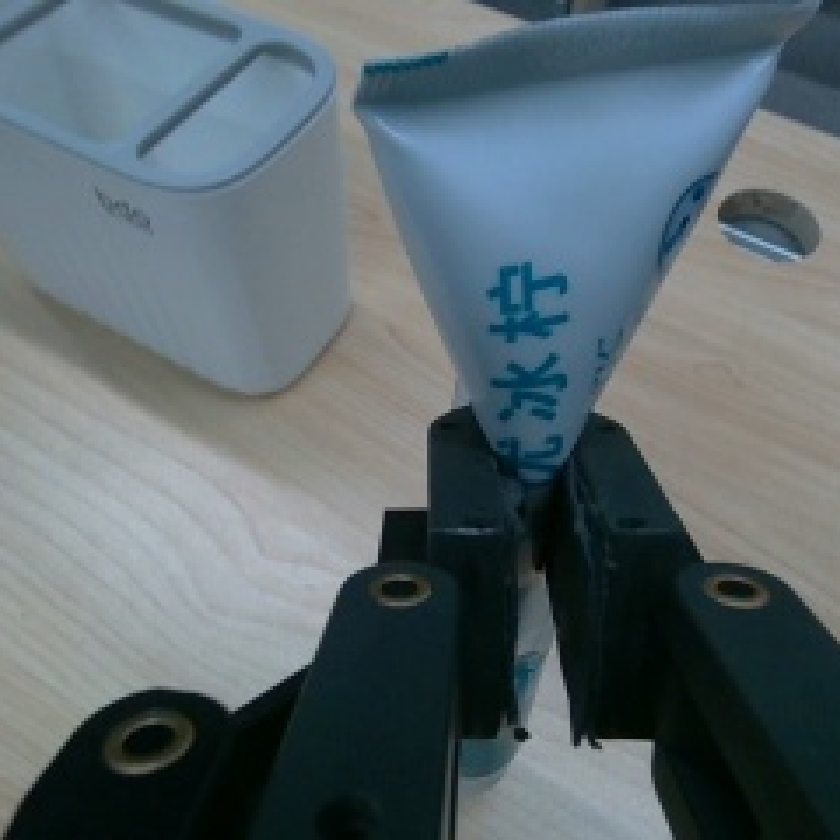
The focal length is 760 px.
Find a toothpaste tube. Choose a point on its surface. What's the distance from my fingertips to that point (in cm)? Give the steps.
Where the fingertips would meet: pixel (513, 463), depth ~ 11.2 cm
Toothpaste tube: pixel (554, 131), depth ~ 7.1 cm
Forward = object depth - fingertip depth = 7.1 - 11.2 = -4.1 cm
Right of the fingertips ~ 0.1 cm
Down from the fingertips ~ -3.3 cm
Straight-line distance = sqrt(forward**2 + right**2 + down**2) = sqrt((-4.1)**2 + 0.1**2 + (-3.3)**2) = 5.3 cm
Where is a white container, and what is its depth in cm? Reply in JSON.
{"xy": [19, 78], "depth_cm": 25.8}
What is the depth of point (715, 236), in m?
0.361
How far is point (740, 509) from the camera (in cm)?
28.5
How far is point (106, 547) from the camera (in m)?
0.269
